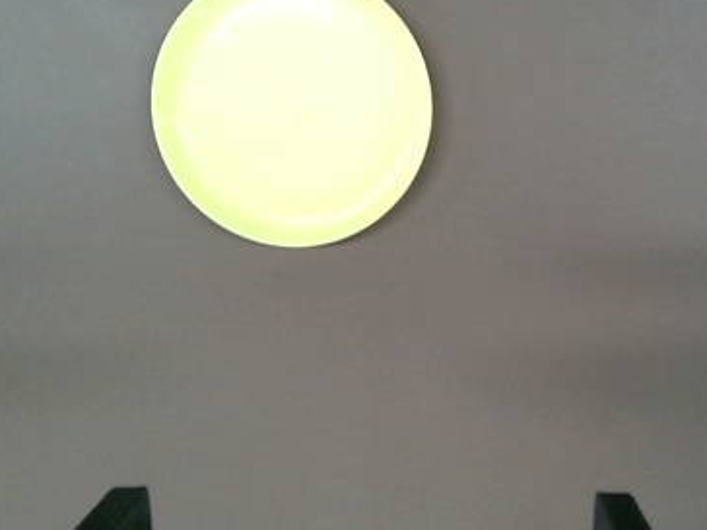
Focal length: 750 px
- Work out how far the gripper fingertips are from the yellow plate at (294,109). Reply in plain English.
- Distance is 38 centimeters.
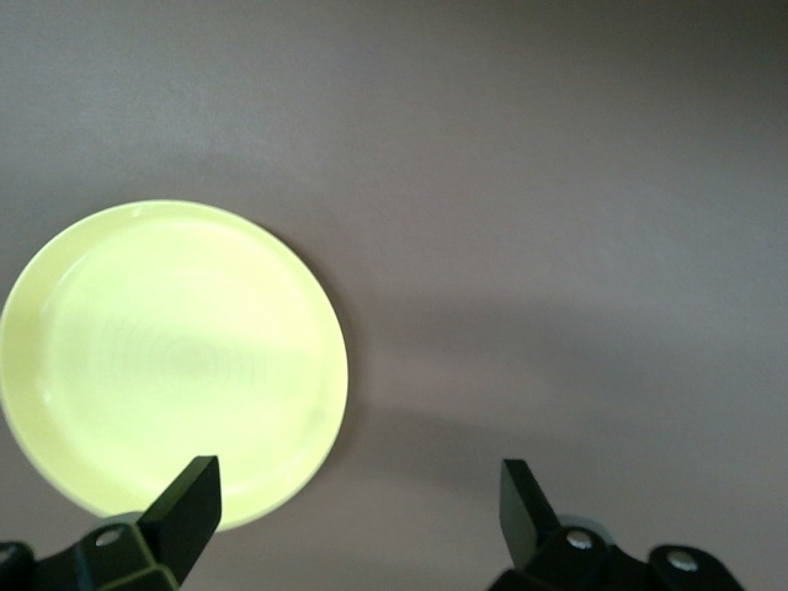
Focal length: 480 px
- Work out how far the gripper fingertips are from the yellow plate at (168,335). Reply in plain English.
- Distance is 16 centimeters.
